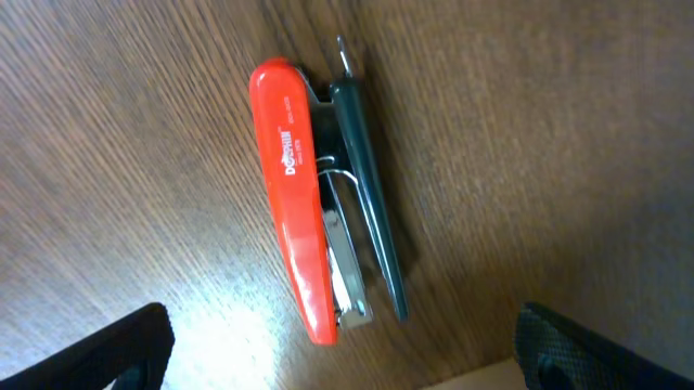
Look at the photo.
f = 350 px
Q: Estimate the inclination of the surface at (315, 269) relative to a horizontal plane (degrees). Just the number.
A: 8
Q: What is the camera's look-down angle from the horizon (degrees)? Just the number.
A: 66
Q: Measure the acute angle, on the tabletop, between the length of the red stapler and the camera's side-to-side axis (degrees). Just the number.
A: 76
